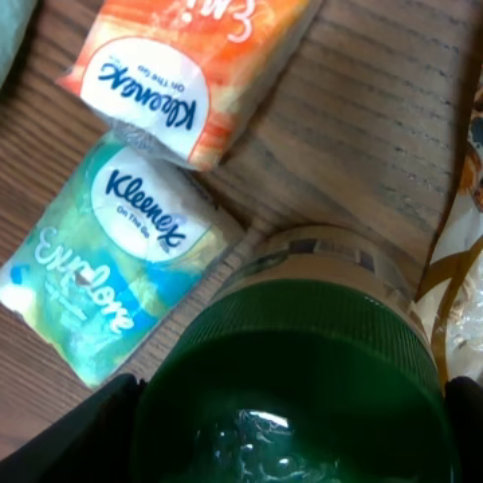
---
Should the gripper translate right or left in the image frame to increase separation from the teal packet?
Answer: right
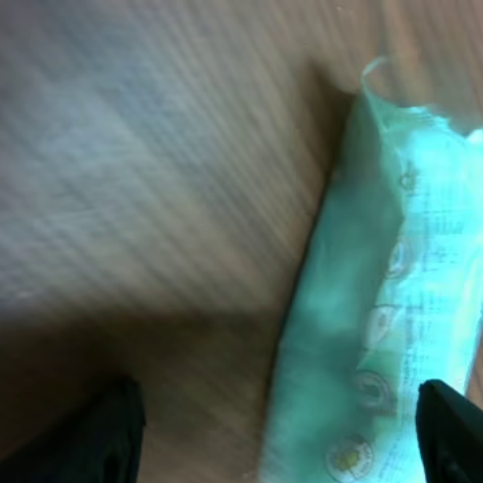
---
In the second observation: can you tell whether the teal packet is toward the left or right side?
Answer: right
